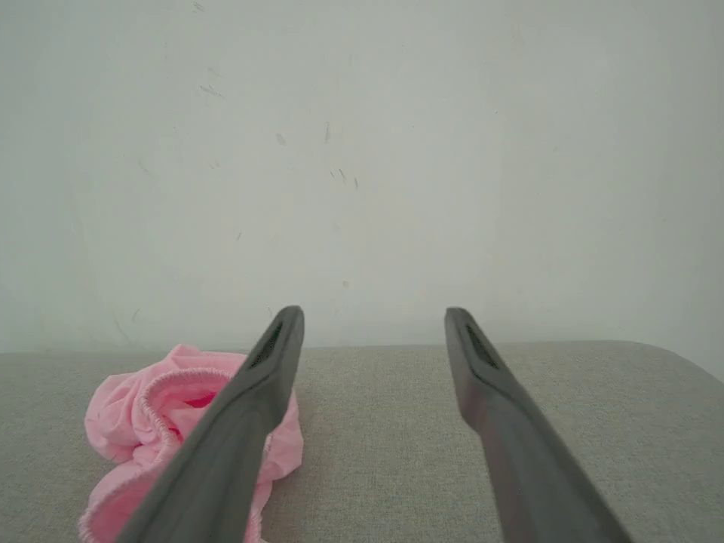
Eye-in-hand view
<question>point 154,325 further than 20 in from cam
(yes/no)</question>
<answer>yes</answer>
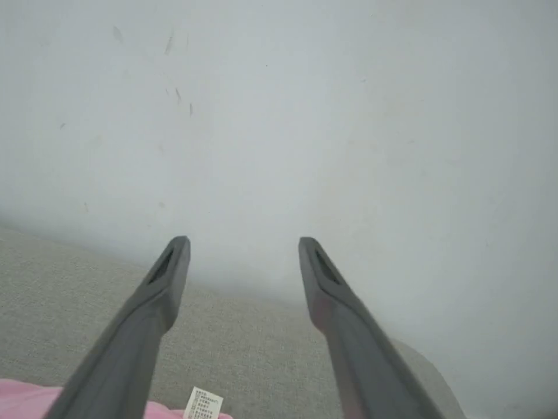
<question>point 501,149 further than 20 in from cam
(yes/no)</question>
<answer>no</answer>
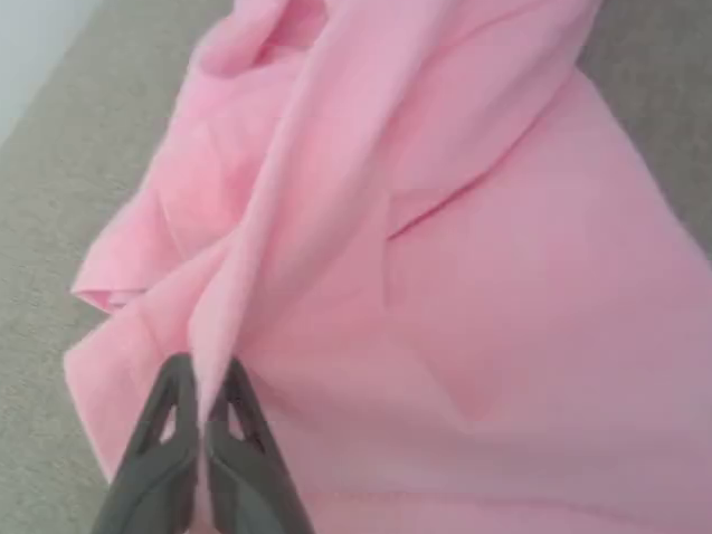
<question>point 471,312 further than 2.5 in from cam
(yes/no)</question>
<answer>yes</answer>
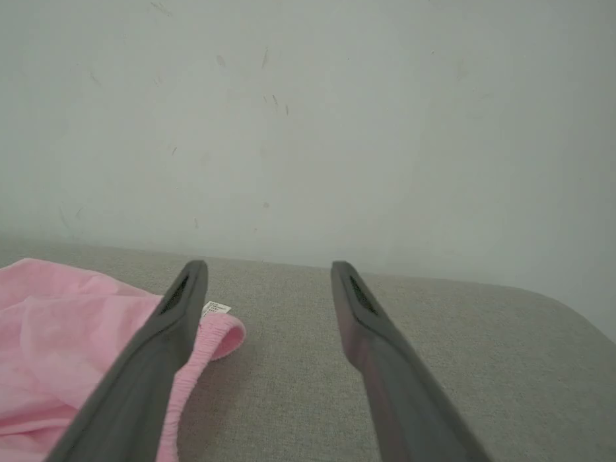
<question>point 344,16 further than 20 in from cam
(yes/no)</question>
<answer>no</answer>
